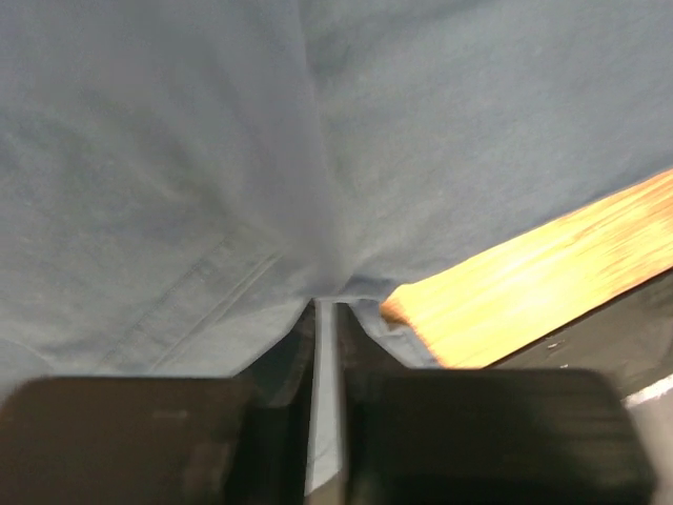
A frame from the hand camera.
The off-center distance of the blue-grey cloth near (211, 158) from the gripper centerline is 46 mm to the left.
Measured along the approach axis, the fingertips are short of the blue-grey cloth near (211, 158) by 52 mm.
